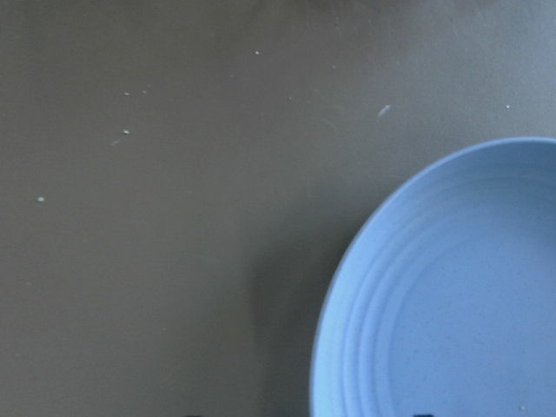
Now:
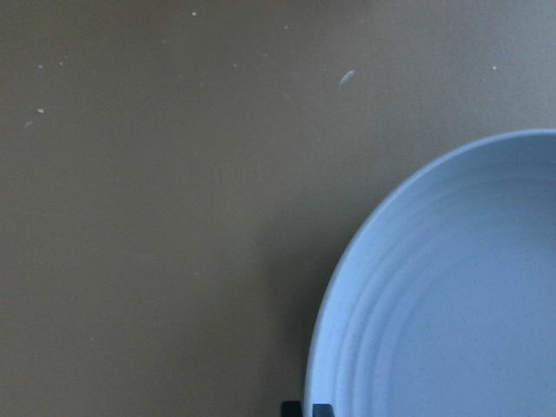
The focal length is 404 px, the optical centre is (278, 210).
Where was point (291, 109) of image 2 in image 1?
[336, 137]
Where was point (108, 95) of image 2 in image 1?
[183, 120]
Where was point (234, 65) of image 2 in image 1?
[290, 98]
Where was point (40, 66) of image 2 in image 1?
[127, 93]
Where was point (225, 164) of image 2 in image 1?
[280, 182]
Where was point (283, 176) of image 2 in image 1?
[329, 194]
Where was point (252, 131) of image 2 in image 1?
[303, 155]
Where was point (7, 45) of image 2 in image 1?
[99, 74]
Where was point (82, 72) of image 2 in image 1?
[163, 100]
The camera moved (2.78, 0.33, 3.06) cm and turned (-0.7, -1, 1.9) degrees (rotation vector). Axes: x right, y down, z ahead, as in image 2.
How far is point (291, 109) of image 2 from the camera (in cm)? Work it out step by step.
Same point in image 1: (336, 137)
Lens distortion: small
With the camera's turn undone = (336, 137) rotated by (0.7, 1, -1.9) degrees = (341, 130)
Disparity in x = 341 − 291 = 50 px
Pixels from centre = 341 − 278 = 63 px
Depth = (focal length × move right − pixels from centre × move ahead) ÷ disparity = (404 × 2.78 − 63 × 3.06) ÷ 50 = (1123.12 − 192.78) ÷ 50 = 930.34 ÷ 50 = 18.6 cm
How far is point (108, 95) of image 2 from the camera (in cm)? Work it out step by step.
Same point in image 1: (183, 120)
Lens distortion: small
With the camera's turn undone = (183, 120) rotated by (0.7, 1, -1.9) degrees = (187, 118)
Disparity in x = 187 − 108 = 79 px
Pixels from centre = 187 − 278 = -91 px
Depth = (focal length × move right − pixels from centre × move ahead) ÷ disparity = (404 × 2.78 − (-91) × 3.06) ÷ 79 = (1123.12 − (-278.46)) ÷ 79 = 1401.58 ÷ 79 = 17.7 cm
